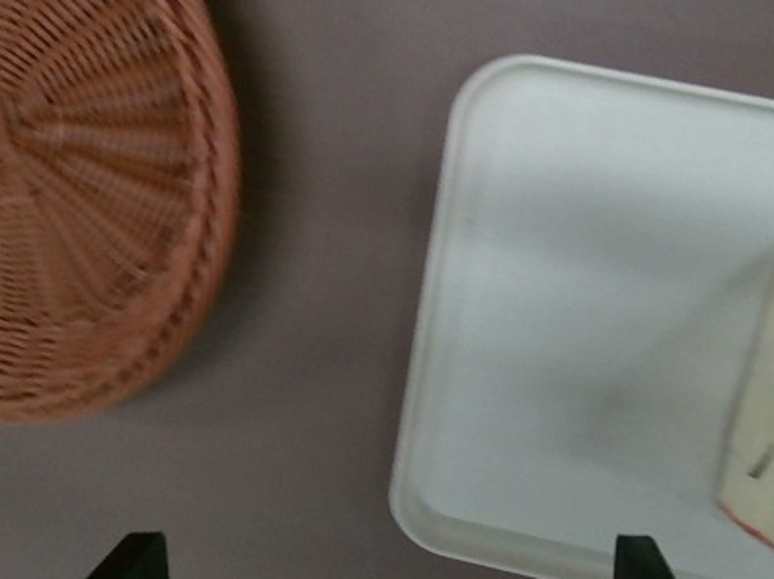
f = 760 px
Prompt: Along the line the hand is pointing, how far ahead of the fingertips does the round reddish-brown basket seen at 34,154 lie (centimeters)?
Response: 23.2 centimeters

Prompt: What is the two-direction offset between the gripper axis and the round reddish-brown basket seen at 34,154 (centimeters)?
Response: left: 19.7 centimeters, up: 8.8 centimeters

